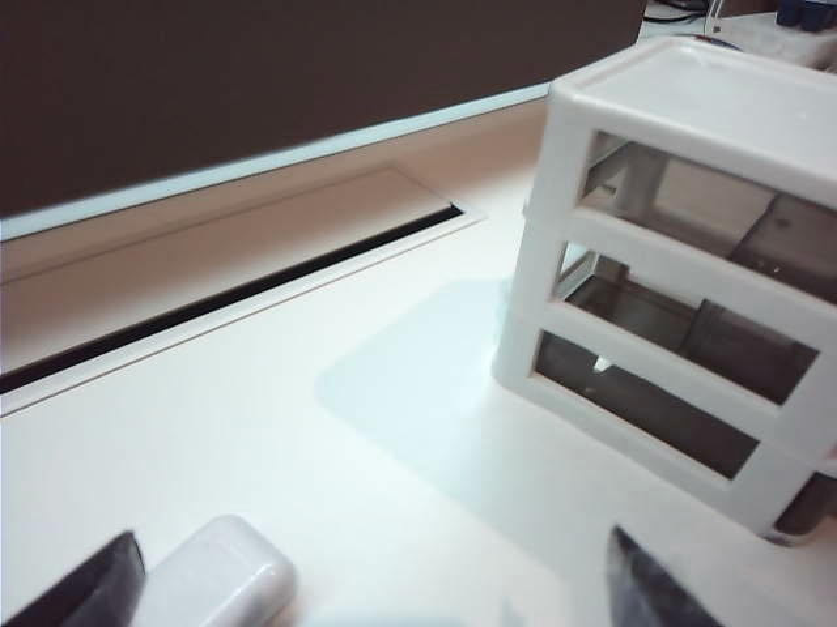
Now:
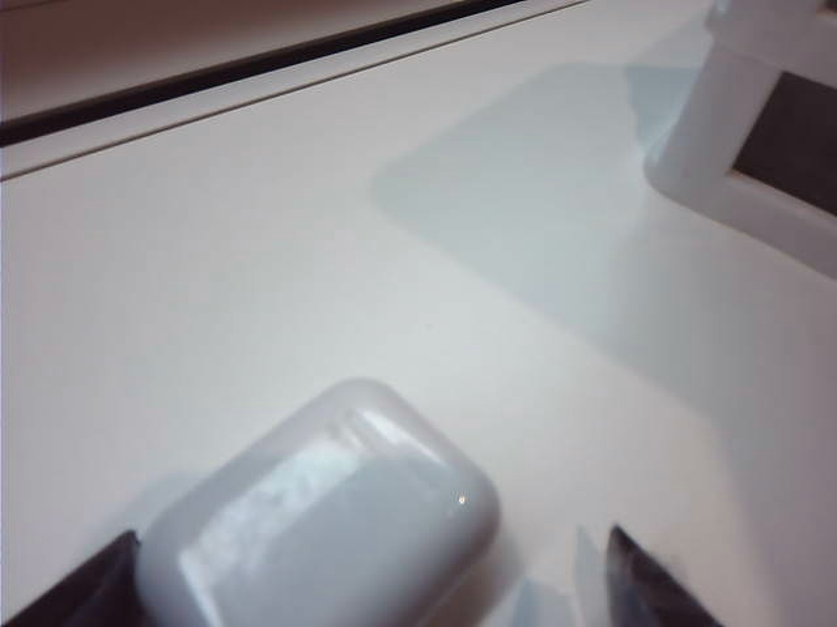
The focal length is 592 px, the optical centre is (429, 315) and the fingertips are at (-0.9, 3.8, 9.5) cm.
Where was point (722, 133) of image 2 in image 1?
[520, 355]
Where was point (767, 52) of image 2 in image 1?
[530, 318]
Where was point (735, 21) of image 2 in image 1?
[515, 300]
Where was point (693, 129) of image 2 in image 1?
[507, 350]
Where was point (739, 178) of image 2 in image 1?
[537, 379]
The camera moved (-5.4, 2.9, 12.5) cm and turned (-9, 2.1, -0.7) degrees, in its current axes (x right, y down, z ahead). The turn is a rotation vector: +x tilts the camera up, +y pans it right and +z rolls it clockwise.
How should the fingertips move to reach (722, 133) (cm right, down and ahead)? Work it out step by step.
Same point in image 1: (520, 355)
Lens distortion: small
Corrected for the turn = (520, 355) rotated by (9, -2.1, 0.7) degrees = (498, 263)
Shift in x = 498 − 722 = -224 px
Pixels from centre = 498 − 429 = 69 px
Depth = (focal length × move right − pixels from centre × move ahead) / shift = (592 × (-5.4) − 69 × 12.5) / (-224) = (-3196.8 − 862.5) / (-224) = -4059.3 / (-224) = 18.1 cm
Right of the camera = (x − centre x) × depth / focal length = (722 − 429) × 18.1 / 592 = 9.0 cm
Down from the camera = (y − centre y) × depth / focal length = (133 − 315) × 18.1 / 592 = -5.6 cm
Offset = (right, down, depth) − fingertips = (9.0, -5.6, 18.1) − (-0.9, 3.8, 9.5) = (9.9, -9.4, 8.6) cm
If I closed now, would that point be between the fingertips? no
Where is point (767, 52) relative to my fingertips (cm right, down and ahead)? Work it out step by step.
Same point in image 1: (530, 318)
Lens distortion: small
Corrected for the turn = (530, 318) rotated by (9, -2.1, 0.7) degrees = (509, 226)
Shift in x = 509 − 767 = -258 px
Pixels from centre = 509 − 429 = 80 px
Depth = (focal length × move right − pixels from centre × move ahead) / shift = (592 × (-5.4) − 80 × 12.5) / (-258) = (-3196.8 − 1000) / (-258) = -4196.8 / (-258) = 16.3 cm
Right of the camera = (x − centre x) × depth / focal length = (767 − 429) × 16.3 / 592 = 9.3 cm
Down from the camera = (y − centre y) × depth / focal length = (52 − 315) × 16.3 / 592 = -7.2 cm
Offset = (right, down, depth) − fingertips = (9.3, -7.2, 16.3) − (-0.9, 3.8, 9.5) = (10.2, -11.0, 6.8) cm
If I closed now, would that point be between the fingertips? no
